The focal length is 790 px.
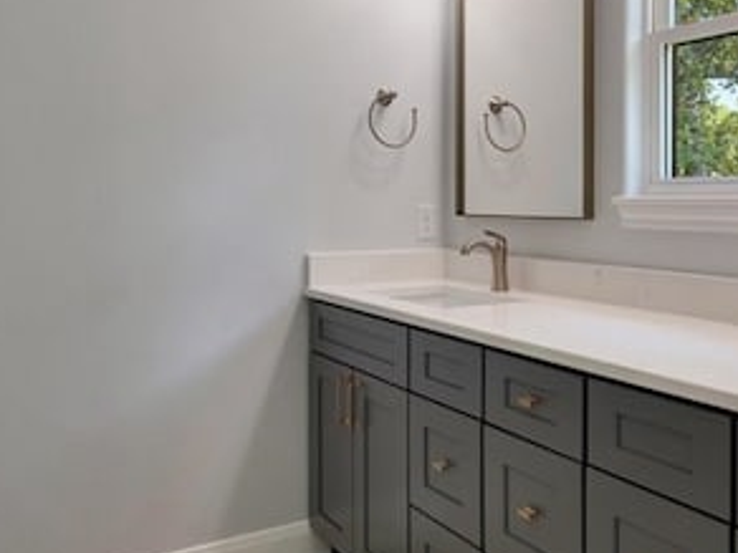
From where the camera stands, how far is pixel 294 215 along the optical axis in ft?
8.60

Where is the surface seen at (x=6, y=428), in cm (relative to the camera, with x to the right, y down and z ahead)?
(-101, 41, 226)

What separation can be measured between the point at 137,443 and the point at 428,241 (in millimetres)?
1212

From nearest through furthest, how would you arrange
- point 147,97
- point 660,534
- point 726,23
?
point 660,534
point 726,23
point 147,97

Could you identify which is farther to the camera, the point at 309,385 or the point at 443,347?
the point at 309,385

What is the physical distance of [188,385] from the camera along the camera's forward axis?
2.51m

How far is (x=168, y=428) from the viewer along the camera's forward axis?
249cm

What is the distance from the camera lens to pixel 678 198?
2.10 meters

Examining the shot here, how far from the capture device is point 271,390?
105 inches

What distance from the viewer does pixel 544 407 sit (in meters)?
1.68

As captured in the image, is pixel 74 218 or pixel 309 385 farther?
pixel 309 385

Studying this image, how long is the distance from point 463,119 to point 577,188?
2.04 feet

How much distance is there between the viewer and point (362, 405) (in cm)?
239

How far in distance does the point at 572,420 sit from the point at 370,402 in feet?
2.77

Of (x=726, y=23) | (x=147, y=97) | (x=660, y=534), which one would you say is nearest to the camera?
(x=660, y=534)

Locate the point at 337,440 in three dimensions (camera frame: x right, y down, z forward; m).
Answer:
(-0.10, 0.50, 2.56)

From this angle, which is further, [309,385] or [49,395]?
[309,385]

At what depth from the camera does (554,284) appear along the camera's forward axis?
248 cm

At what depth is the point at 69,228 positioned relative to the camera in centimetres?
227

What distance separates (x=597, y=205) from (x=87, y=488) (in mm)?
1717

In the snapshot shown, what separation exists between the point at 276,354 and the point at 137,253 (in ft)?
1.90

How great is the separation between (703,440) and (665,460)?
10 centimetres

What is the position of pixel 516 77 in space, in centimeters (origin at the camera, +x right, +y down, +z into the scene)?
(49, -67, 254)
